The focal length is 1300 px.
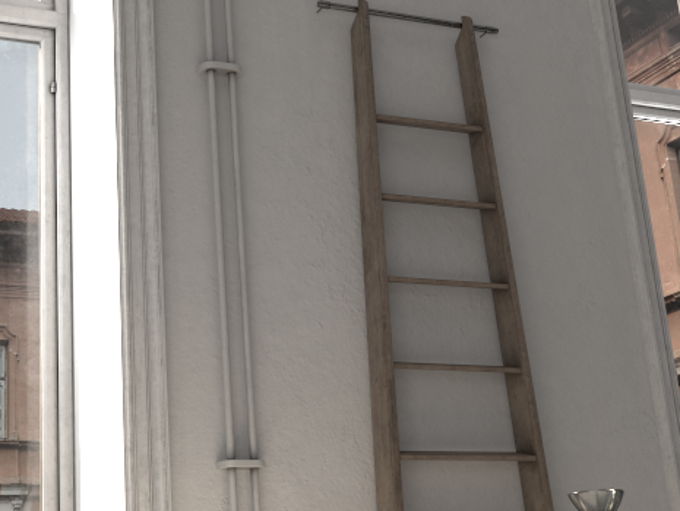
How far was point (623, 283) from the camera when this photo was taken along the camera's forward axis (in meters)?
4.31

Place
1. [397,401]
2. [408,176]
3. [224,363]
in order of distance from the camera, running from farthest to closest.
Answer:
[408,176]
[397,401]
[224,363]

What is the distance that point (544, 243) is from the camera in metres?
4.20

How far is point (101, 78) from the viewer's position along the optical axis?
3.79 m

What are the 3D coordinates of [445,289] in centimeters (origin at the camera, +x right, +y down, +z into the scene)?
(32, 10, 398)

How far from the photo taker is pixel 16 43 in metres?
4.11

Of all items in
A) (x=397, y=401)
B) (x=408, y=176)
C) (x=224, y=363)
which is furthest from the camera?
(x=408, y=176)

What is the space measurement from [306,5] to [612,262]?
1297 mm

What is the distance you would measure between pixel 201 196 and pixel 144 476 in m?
0.81

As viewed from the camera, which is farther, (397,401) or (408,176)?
(408,176)

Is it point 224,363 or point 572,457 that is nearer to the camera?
point 224,363

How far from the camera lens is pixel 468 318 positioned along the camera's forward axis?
13.1ft

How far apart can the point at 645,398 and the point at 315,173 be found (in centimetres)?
128

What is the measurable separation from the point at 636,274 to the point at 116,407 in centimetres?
181

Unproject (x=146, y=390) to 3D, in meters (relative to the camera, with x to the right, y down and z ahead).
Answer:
(-0.51, 0.36, 3.43)

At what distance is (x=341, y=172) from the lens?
3930 millimetres

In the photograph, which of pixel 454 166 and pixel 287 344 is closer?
pixel 287 344

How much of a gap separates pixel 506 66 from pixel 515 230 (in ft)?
1.90

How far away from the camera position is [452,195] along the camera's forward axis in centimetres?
409

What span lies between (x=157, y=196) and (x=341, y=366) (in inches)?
28.3

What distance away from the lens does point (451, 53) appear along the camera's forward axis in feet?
14.0

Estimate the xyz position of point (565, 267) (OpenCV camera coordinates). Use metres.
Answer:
(0.71, 0.04, 4.21)

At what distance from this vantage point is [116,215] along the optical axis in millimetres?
3568
